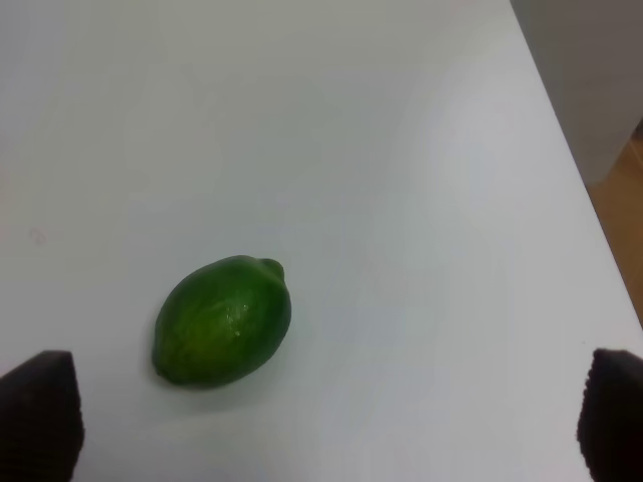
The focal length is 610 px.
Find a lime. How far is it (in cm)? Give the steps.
Position in the image: (222, 319)
Opposite edges: (158, 314), (288, 329)
Size in pixels = sqrt((288 - 158)**2 + (329 - 314)**2) = 131 px
True size ~ 7.6 cm
Distance = focal length * true size / size in pixels = 610 * 7.6 / 131 = 35.4 cm
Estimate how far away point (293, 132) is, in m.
0.49
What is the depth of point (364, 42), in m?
0.55
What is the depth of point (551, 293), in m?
0.41
